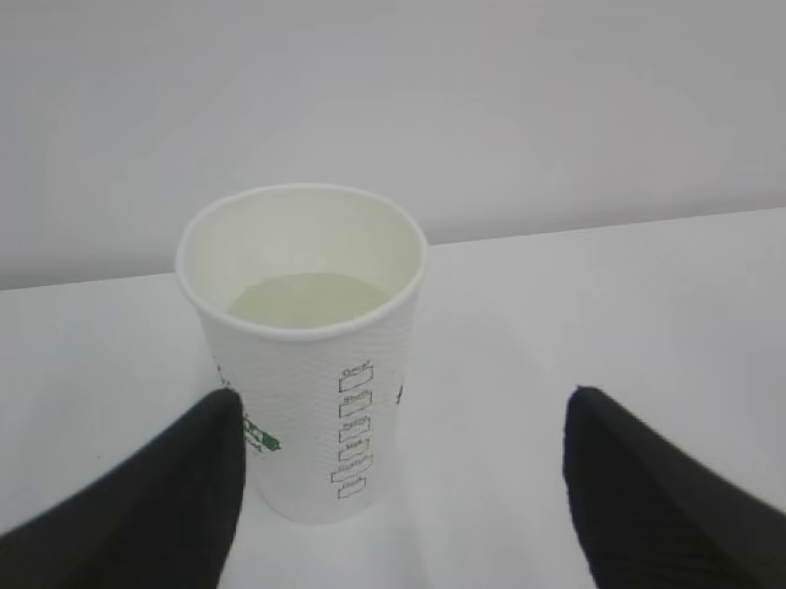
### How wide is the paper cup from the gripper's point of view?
6.7 cm

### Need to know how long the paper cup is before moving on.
12.4 cm

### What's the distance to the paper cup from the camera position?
16.8 cm

